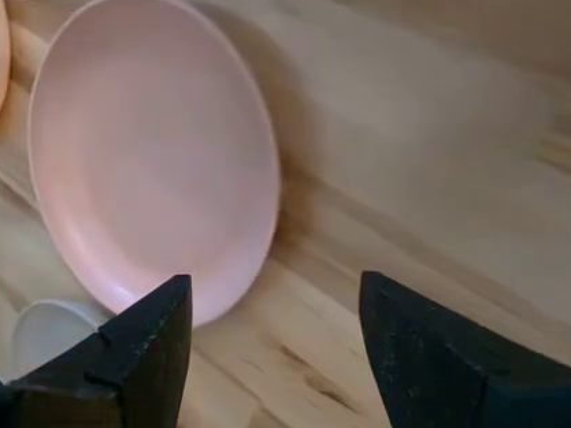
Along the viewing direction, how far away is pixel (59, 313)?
About 35.2 cm

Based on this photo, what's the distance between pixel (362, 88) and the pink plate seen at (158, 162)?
About 13.6 cm

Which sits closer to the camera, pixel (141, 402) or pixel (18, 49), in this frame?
Pixel (141, 402)

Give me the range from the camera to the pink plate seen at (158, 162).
About 27.7 cm

